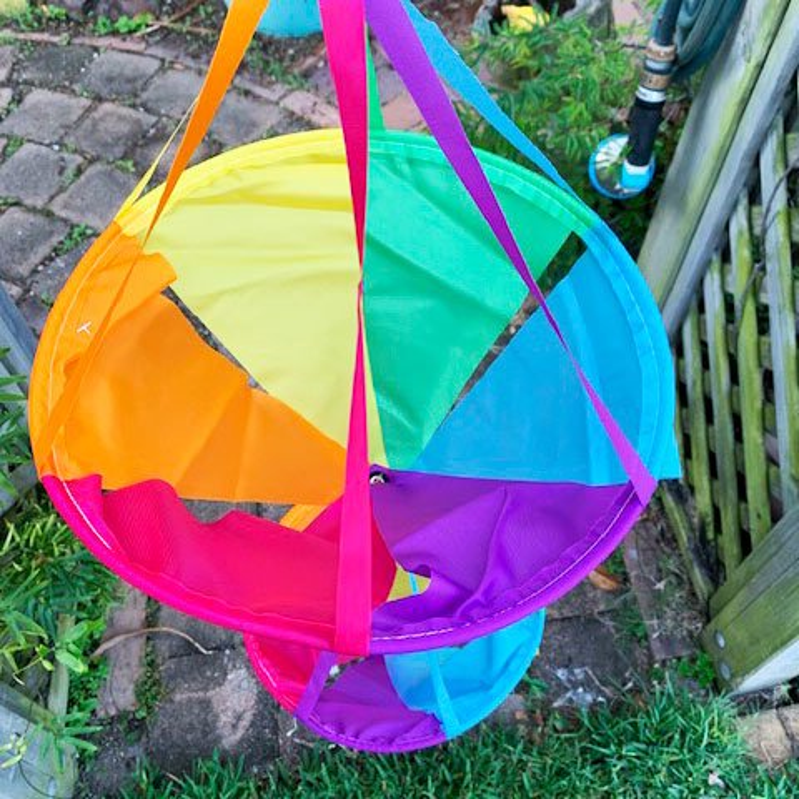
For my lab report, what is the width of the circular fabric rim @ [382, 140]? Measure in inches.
12.2 inches
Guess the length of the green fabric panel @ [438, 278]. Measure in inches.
7.4 inches
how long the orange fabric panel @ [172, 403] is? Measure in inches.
7.1 inches
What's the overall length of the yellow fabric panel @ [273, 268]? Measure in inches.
7.7 inches
